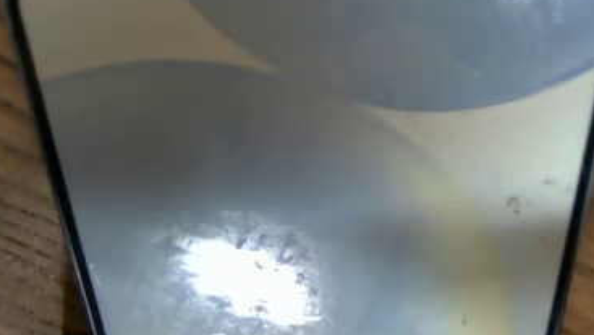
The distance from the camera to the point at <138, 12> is 6.9 cm.
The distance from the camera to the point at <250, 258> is 8.2 cm.
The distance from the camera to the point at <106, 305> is 8.7 cm.
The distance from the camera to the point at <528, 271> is 8.3 cm.
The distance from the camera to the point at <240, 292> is 8.5 cm.
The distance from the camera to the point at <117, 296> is 8.6 cm.
